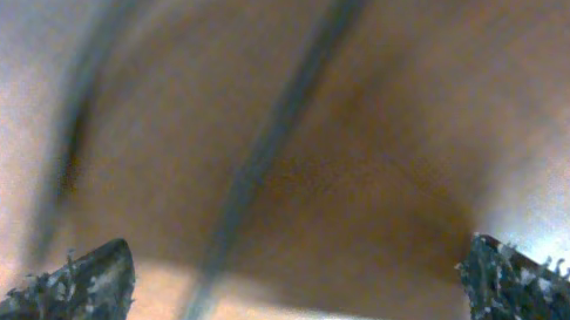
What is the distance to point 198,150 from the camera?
3.93 inches

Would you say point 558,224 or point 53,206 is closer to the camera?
point 558,224

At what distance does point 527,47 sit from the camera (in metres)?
0.081

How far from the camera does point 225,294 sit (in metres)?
0.105

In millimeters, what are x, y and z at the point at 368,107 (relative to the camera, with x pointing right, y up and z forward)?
(20, 13, 90)

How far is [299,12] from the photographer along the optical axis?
90mm

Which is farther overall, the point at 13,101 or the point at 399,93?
the point at 13,101

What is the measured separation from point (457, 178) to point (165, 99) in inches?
2.97

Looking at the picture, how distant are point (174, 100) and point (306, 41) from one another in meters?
0.037

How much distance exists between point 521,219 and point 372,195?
0.035 meters

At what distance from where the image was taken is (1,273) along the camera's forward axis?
11.8cm

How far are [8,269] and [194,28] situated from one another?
9.2cm

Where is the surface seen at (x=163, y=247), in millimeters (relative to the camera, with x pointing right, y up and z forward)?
(-33, -24, 106)

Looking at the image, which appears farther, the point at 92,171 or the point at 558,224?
the point at 92,171

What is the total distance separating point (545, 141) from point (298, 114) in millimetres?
57

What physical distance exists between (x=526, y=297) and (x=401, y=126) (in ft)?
0.150

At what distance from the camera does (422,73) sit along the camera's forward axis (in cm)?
8.6

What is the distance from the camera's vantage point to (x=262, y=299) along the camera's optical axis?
0.337ft

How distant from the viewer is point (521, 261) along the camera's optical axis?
85 mm

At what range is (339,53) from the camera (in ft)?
0.293

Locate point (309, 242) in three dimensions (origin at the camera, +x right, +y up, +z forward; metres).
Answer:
(0.006, -0.021, 0.098)
